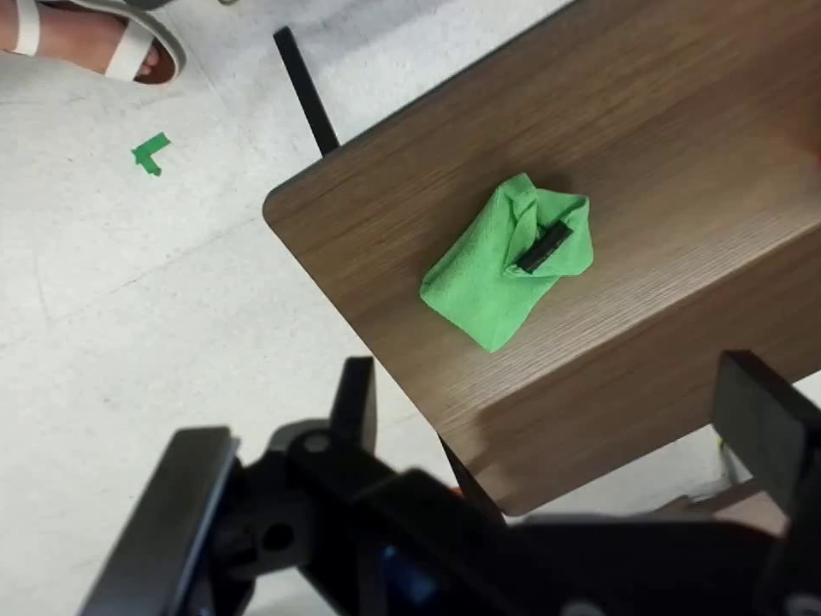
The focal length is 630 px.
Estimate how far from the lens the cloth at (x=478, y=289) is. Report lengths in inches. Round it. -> 22 in.
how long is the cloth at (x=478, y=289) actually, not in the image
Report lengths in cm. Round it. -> 15 cm or so.
